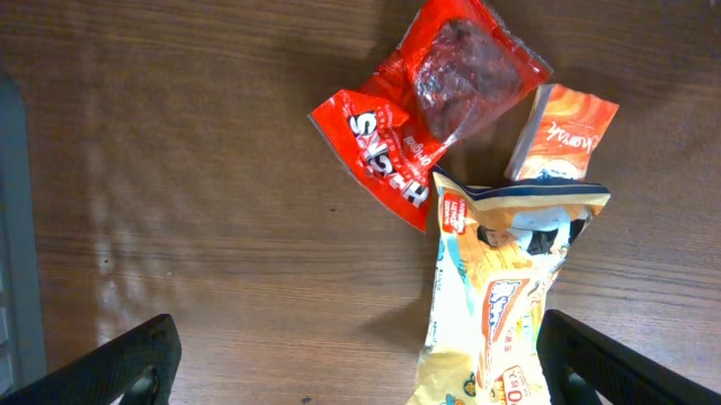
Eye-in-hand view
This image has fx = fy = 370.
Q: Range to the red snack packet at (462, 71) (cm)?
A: 24.2 centimetres
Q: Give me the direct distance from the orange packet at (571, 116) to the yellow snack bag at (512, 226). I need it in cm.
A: 9.0 centimetres
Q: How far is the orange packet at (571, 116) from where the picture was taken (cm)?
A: 25.6 centimetres
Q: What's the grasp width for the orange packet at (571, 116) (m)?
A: 0.050 metres
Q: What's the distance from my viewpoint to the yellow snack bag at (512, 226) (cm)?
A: 24.7 centimetres
